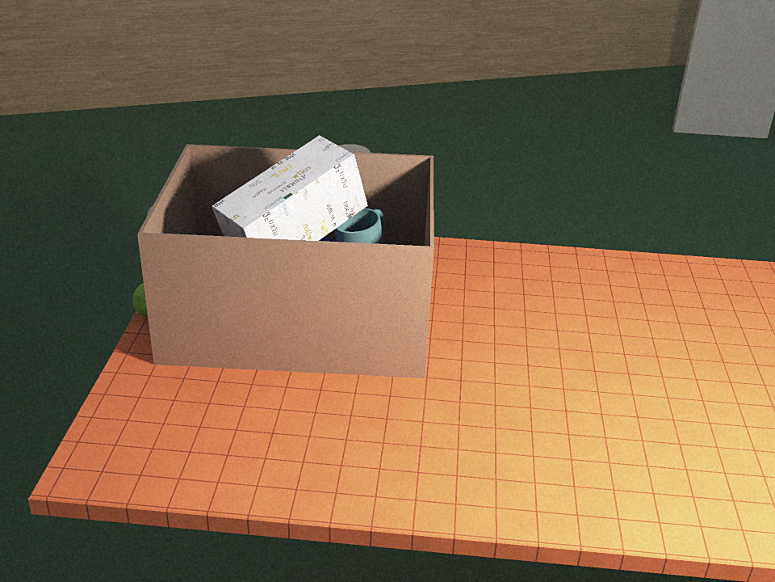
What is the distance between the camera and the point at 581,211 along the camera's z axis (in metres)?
3.414

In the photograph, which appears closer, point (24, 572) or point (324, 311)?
point (324, 311)

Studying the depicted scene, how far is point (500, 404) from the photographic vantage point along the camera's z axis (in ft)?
4.335

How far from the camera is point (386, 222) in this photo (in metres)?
1.564

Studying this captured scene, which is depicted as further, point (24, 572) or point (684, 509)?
point (24, 572)

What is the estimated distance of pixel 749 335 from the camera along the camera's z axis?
58.58 inches

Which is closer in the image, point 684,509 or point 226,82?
point 684,509

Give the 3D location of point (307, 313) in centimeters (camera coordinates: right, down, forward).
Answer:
(-11.2, 3.1, 131.2)

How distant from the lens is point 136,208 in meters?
3.313

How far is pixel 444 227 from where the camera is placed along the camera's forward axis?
3.274 meters

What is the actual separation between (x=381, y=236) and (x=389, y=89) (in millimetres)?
3142

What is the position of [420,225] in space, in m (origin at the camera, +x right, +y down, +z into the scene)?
(0.055, -0.109, 1.565)

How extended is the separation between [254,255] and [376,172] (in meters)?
0.332

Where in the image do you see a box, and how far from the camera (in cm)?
[296, 196], 129.3 cm

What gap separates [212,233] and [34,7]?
2705 millimetres

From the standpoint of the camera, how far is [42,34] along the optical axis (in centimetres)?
386.2

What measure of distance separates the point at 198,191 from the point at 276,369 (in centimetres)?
36.4

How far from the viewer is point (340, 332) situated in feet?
4.356
